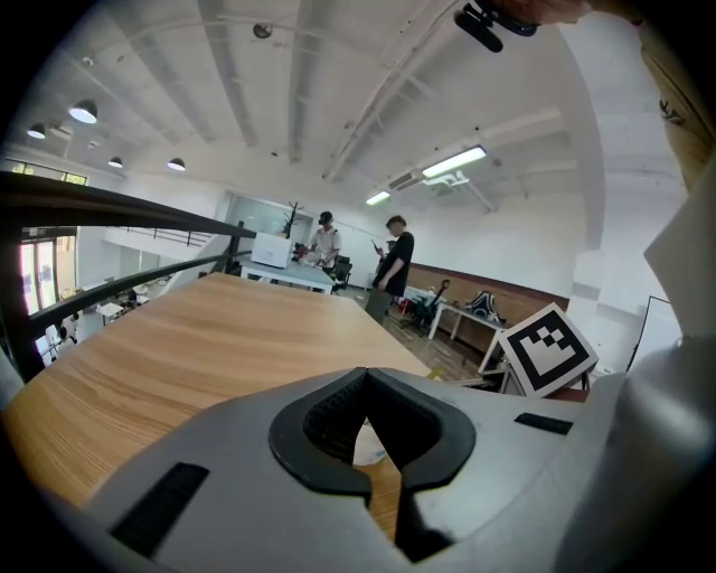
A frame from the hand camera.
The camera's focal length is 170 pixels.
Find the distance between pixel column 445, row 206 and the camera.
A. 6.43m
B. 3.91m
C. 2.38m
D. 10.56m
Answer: B.
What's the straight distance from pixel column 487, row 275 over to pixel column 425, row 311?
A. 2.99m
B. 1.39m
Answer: B.
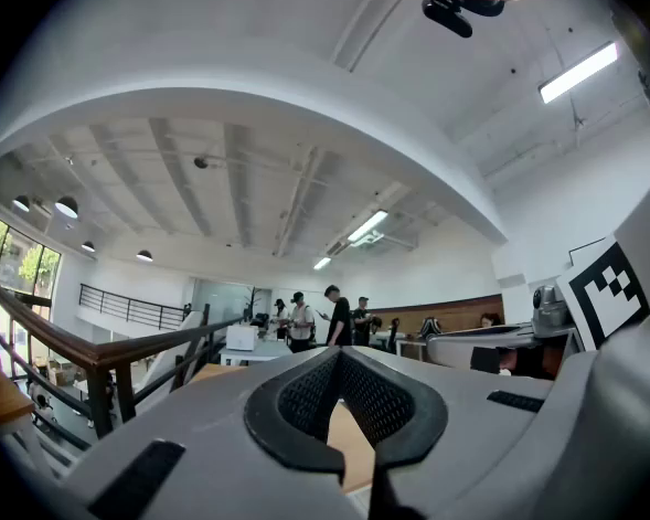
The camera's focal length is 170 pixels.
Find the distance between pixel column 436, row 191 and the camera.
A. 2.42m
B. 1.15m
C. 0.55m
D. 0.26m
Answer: B.
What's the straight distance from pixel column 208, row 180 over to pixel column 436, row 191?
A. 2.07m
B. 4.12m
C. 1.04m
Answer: B.
